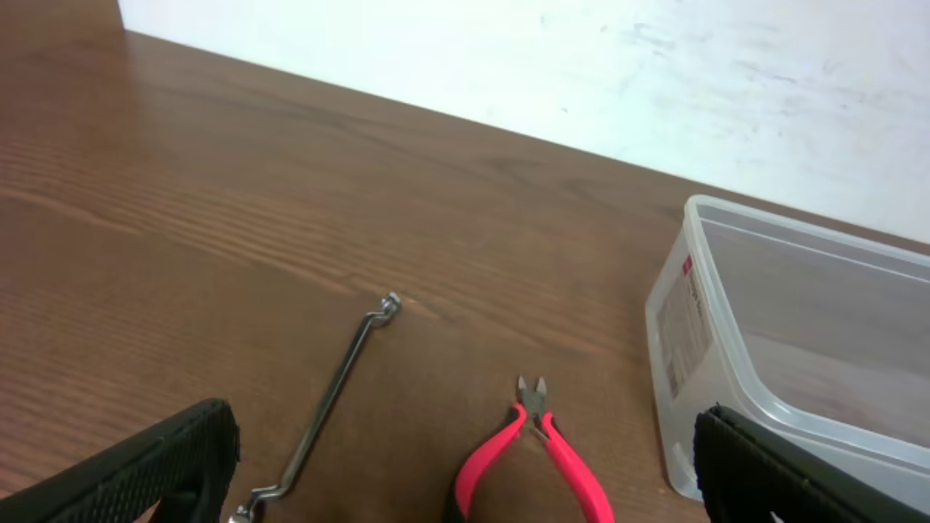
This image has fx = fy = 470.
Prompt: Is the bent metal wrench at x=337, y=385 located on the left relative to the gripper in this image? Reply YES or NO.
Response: YES

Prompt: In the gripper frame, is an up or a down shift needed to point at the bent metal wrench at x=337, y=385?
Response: Down

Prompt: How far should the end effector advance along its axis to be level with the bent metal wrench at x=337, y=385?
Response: Roughly 14.4 cm

